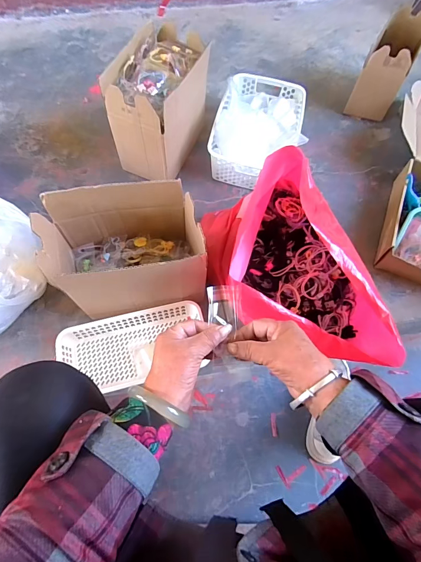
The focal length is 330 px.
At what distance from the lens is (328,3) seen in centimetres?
120.1

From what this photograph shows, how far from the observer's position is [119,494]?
28.7 cm

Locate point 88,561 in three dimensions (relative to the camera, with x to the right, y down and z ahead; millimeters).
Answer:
(-99, 226, 264)

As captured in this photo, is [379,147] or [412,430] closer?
[412,430]

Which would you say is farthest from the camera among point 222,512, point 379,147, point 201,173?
point 379,147

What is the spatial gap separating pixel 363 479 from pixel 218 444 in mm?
499

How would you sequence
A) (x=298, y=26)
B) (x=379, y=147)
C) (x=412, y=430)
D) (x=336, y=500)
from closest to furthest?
1. (x=412, y=430)
2. (x=336, y=500)
3. (x=379, y=147)
4. (x=298, y=26)

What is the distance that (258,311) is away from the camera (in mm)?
472

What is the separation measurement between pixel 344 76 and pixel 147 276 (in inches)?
37.90

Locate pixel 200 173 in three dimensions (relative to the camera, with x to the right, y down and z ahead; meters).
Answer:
(-0.024, -0.268, 0.817)

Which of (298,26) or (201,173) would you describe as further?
(298,26)

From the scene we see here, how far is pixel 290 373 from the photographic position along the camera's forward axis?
33.4 cm

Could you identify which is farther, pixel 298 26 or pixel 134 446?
pixel 298 26

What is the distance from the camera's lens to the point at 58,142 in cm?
84.8

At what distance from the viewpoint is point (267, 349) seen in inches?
13.89

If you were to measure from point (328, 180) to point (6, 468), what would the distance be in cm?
85.0

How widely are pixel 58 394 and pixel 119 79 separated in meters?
0.602

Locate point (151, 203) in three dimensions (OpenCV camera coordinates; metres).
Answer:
(-0.102, -0.134, 0.571)

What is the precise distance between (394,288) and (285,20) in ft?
3.313

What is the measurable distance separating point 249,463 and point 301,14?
1.429 m

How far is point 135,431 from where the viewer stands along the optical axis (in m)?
0.312

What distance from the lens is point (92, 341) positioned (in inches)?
24.84

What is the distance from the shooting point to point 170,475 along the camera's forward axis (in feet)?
2.338
